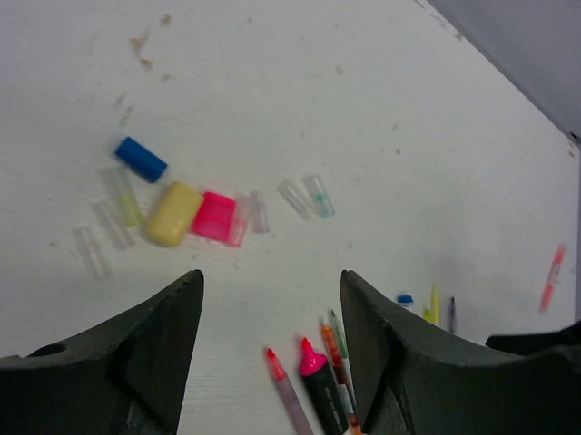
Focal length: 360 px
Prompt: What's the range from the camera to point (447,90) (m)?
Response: approximately 0.45 metres

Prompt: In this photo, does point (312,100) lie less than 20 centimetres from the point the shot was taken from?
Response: no

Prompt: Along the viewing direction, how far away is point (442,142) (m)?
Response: approximately 0.43 metres

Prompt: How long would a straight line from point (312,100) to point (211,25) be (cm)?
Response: approximately 10 centimetres

